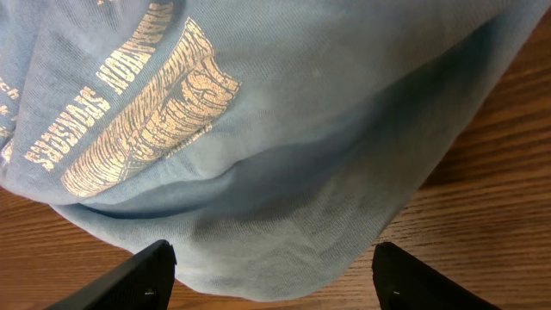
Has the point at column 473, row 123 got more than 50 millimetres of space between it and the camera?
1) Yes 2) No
1)
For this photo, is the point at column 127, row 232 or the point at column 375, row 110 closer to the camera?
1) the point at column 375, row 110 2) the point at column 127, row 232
1)
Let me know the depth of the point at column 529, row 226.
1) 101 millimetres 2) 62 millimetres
1)
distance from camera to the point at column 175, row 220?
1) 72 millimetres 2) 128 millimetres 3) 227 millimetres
2)
